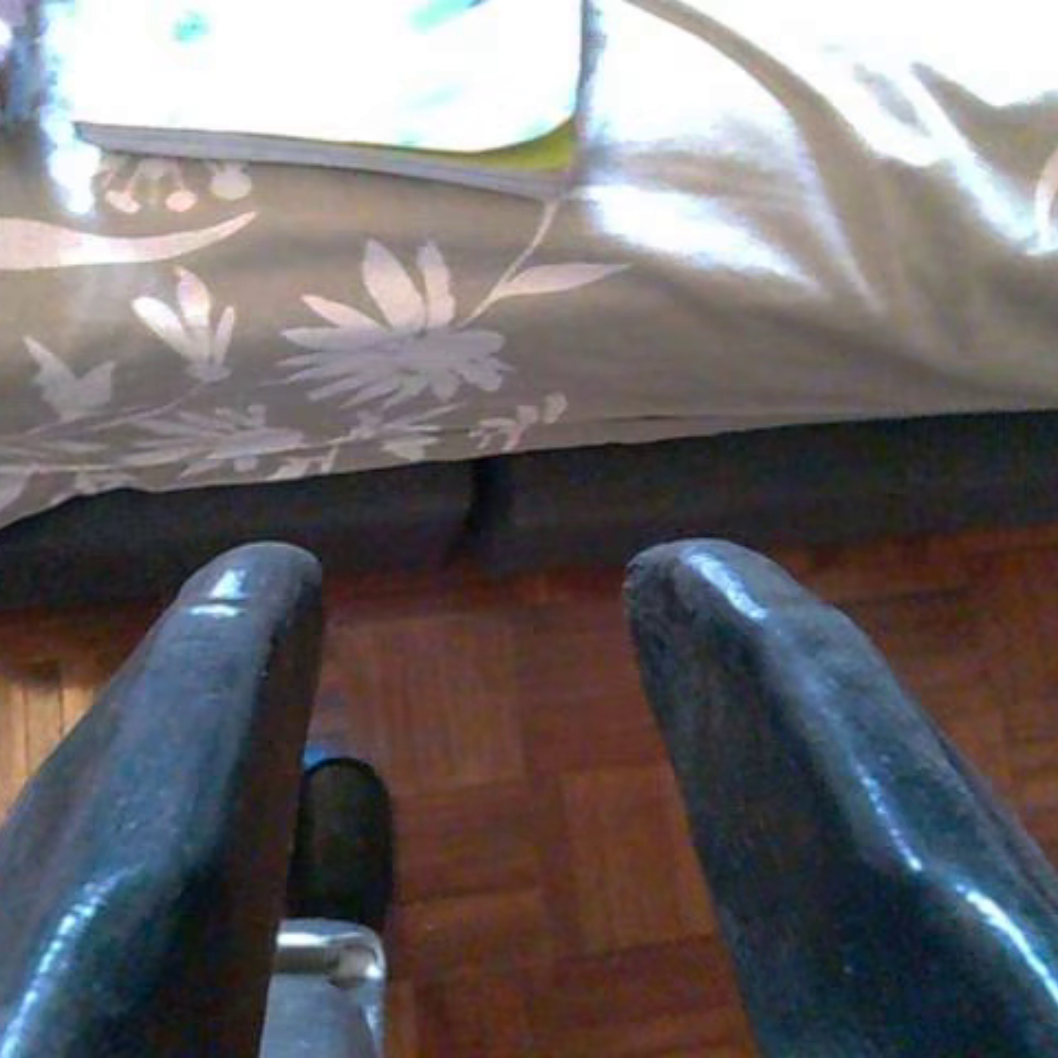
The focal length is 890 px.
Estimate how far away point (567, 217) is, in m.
0.29
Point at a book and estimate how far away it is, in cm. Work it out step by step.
Pixel: (333, 76)
Endpoints: (69, 96), (578, 96)
Span in pixels = 578 - 69 = 509 px
Physical span ≈ 15.0 cm
Distance = focal length × physical span / span in pixels = 890 × 15.0 / 509 = 26.2 cm
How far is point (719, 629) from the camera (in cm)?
7.8
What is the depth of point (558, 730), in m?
0.70
